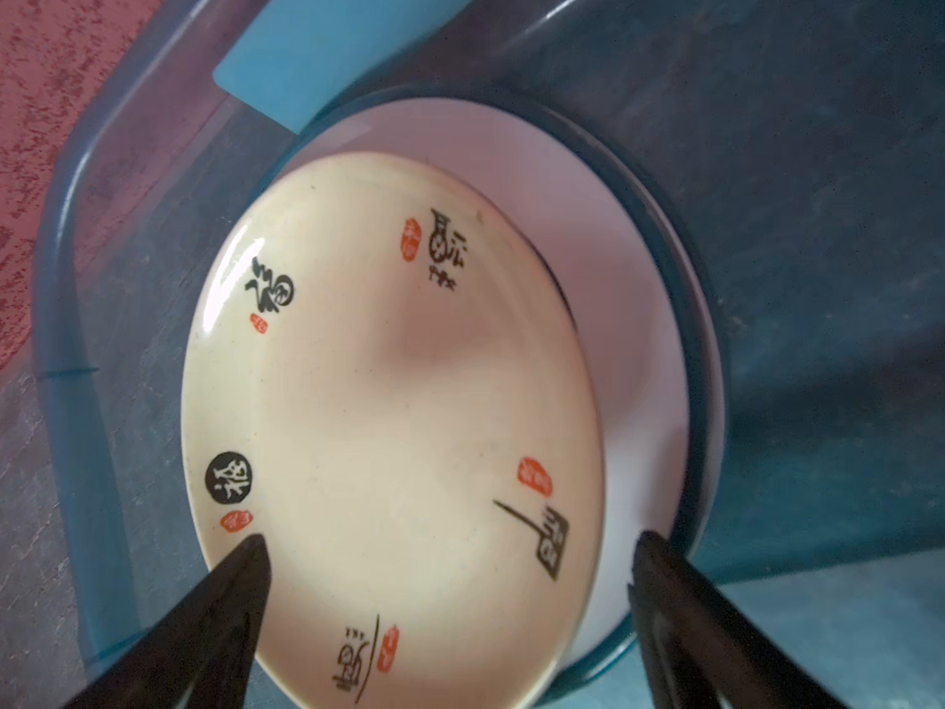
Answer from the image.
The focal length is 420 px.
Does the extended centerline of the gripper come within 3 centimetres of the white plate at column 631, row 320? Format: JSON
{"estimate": false}
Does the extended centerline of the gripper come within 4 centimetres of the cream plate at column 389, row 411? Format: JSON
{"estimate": true}
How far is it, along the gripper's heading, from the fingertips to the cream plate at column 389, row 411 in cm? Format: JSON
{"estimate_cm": 4.5}
